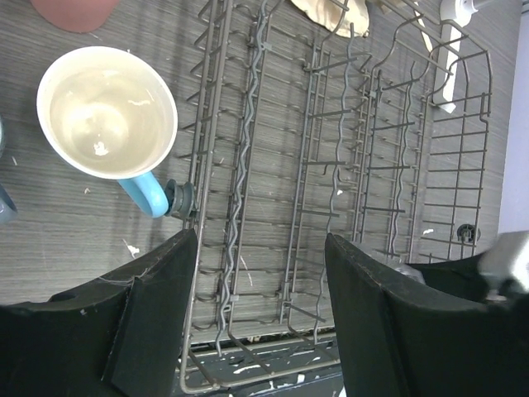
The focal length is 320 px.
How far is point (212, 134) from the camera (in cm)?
24.7
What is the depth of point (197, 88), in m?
0.337
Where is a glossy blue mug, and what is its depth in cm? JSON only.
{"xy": [127, 136], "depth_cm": 28.9}
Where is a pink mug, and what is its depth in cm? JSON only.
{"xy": [72, 16], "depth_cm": 24.2}
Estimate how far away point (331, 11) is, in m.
0.411
